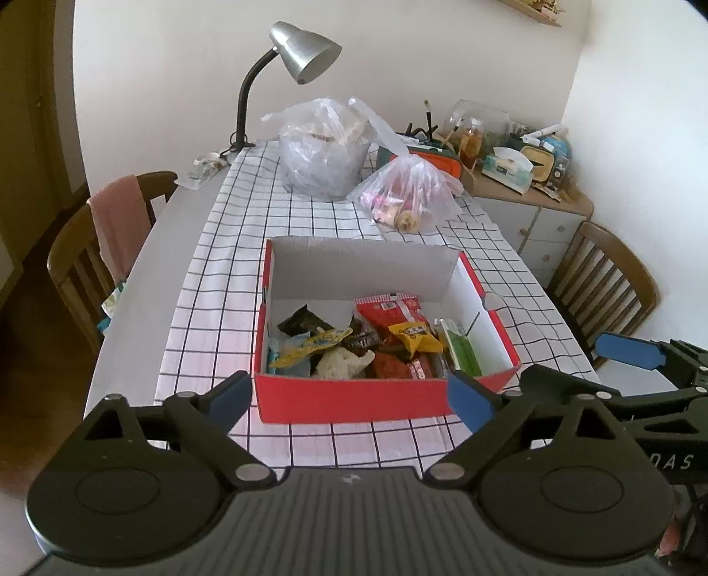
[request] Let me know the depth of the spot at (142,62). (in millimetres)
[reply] 660 millimetres
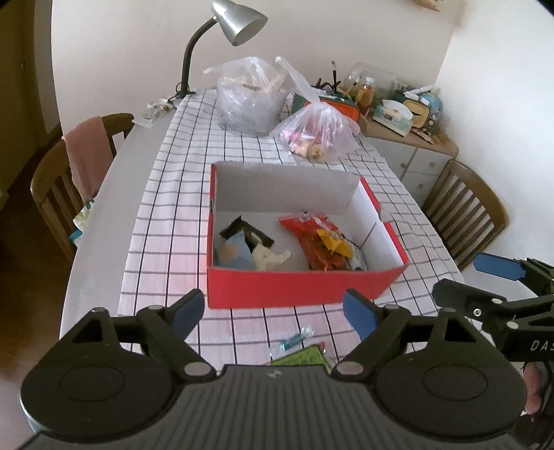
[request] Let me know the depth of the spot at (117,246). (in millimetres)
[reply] 375 millimetres
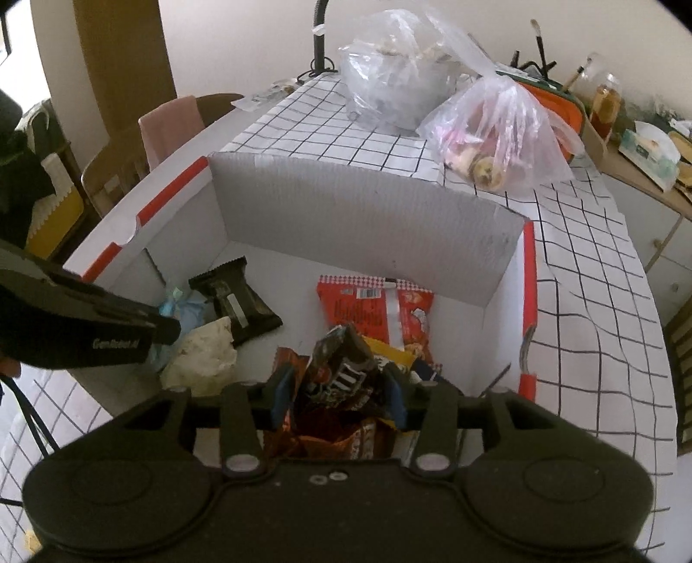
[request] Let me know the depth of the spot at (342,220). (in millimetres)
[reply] 256 millimetres
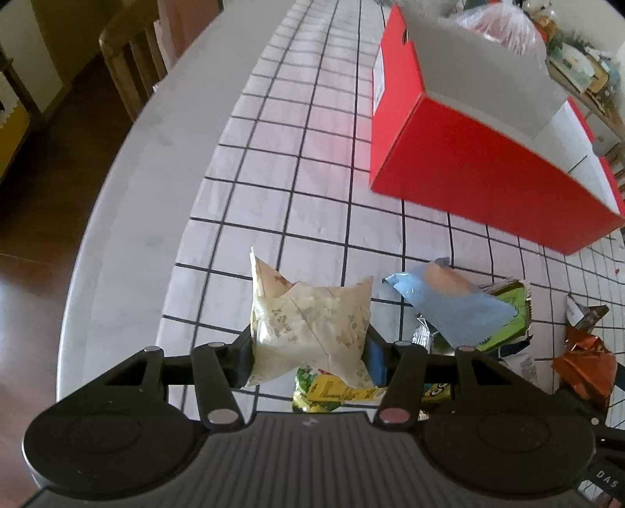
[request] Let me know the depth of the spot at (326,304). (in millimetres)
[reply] 125 millimetres
